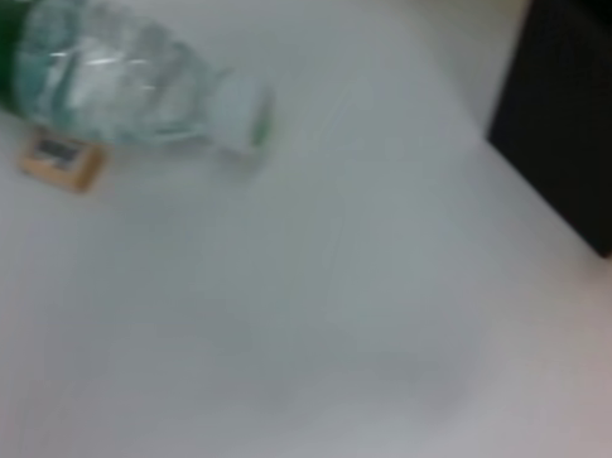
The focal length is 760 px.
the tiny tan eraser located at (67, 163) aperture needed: 2.1cm.
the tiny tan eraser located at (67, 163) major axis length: 3.2cm.
